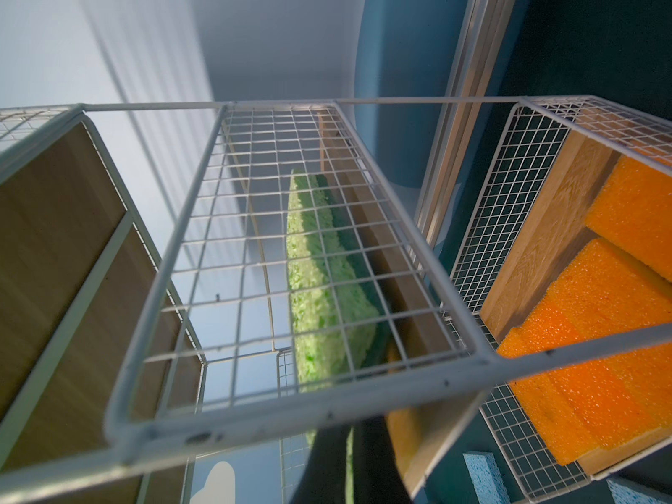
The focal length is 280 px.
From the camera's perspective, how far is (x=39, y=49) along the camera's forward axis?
23.6cm

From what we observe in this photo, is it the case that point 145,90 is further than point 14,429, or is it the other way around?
point 145,90

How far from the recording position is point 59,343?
0.148 meters

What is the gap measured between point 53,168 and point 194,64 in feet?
0.568

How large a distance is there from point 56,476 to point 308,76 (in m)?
0.325

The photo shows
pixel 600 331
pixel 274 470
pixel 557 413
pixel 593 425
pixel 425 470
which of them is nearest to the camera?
pixel 425 470

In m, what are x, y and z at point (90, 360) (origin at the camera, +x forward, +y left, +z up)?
(0.173, 0.143, -0.058)

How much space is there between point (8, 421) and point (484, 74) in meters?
0.389

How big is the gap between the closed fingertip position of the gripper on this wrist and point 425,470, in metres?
0.048

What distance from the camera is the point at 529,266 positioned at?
32.6cm

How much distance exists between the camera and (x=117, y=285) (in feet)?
0.665

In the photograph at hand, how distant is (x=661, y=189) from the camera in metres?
0.184

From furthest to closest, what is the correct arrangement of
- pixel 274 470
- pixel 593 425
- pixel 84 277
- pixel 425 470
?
pixel 274 470 → pixel 593 425 → pixel 84 277 → pixel 425 470

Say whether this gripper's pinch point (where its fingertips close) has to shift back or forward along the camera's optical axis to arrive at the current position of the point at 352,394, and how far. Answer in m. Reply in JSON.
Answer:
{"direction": "back", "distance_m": 0.040}

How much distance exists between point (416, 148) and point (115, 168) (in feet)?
1.102

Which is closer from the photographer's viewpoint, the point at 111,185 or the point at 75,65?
the point at 111,185

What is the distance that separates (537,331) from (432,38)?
31.9 centimetres

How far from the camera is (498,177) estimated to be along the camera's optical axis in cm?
28.0

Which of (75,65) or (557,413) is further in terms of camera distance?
(557,413)

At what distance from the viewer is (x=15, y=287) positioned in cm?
12.9

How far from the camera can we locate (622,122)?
0.206 meters

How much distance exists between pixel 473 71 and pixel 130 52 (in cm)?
32.3

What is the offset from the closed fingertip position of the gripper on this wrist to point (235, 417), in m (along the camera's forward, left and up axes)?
(-0.043, 0.020, 0.015)

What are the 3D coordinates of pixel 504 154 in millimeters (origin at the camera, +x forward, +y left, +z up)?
(260, -161, 87)

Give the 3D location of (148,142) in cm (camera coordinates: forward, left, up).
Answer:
(30.7, 20.5, 11.3)

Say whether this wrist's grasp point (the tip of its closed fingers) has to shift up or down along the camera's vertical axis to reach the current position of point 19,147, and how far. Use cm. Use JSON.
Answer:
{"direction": "up", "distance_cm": 8.9}

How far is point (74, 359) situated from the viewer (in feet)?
0.528
